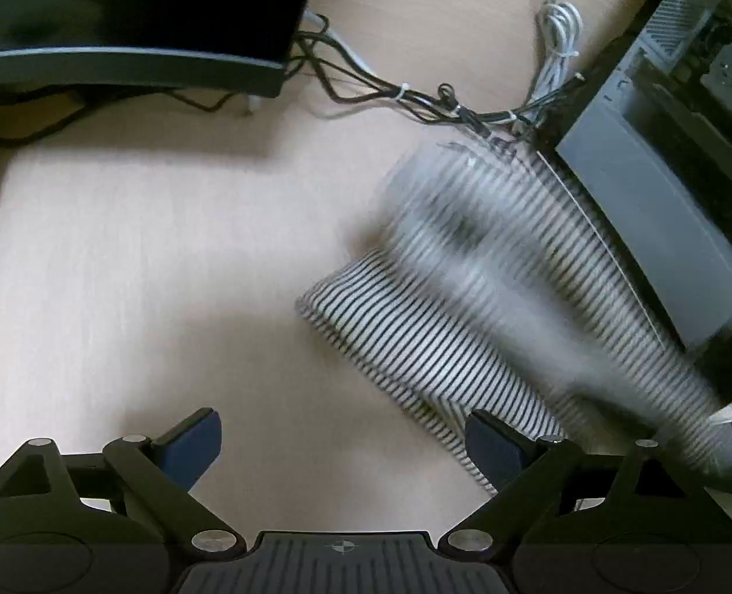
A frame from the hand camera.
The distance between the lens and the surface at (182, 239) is 23 centimeters.
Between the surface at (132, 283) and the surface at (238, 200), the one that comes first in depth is the surface at (132, 283).
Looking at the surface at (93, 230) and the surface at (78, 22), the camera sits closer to the surface at (78, 22).
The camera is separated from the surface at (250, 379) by 20 centimeters.
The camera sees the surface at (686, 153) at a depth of 32 centimeters.
